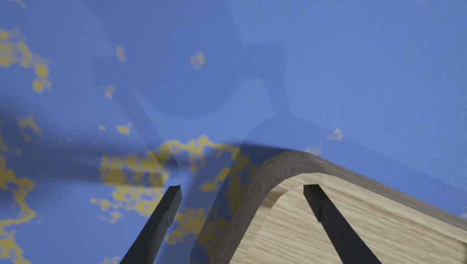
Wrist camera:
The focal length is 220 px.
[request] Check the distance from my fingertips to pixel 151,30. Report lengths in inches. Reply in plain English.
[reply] The fingertips are 4.7 in from pixel 151,30.
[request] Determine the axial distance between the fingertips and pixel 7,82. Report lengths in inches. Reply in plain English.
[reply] Looks like 0.4 in.
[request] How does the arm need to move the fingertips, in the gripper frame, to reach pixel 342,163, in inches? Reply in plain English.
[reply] Travel 3.0 in to the right, 0.5 in up and 0.7 in forward.
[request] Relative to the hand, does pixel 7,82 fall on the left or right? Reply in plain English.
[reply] Pixel 7,82? left.
